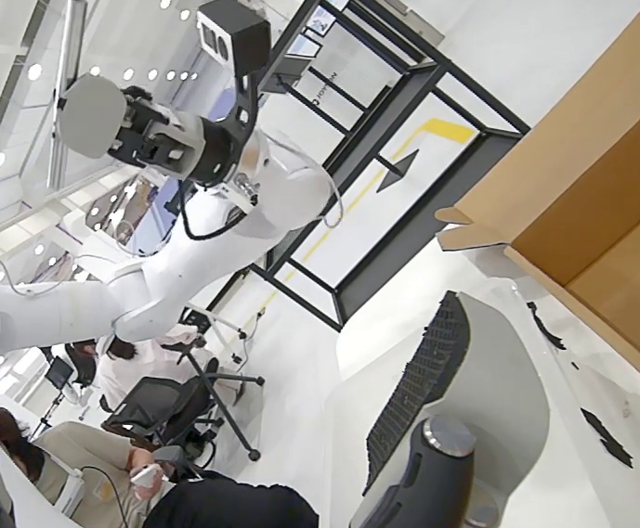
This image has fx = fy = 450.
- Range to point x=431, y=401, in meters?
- 0.089 m
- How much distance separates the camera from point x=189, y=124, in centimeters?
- 36.2 cm
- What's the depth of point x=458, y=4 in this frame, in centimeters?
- 460.6 cm
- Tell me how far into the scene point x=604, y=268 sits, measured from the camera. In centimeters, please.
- 44.4 cm
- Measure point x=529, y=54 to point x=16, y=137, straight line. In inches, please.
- 177.0 in
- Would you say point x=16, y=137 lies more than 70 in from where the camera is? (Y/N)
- Y
